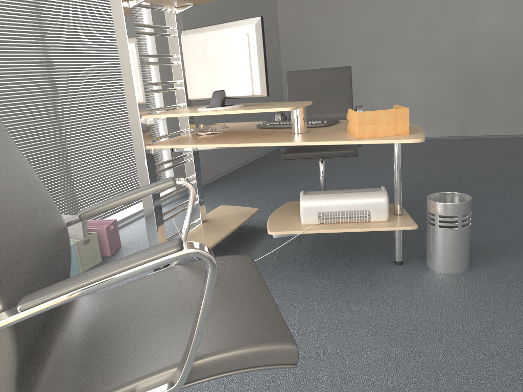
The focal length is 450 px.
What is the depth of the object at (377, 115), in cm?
212.3
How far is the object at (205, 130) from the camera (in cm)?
275.4
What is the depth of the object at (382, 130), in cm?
213.8
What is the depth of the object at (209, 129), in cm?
265.6
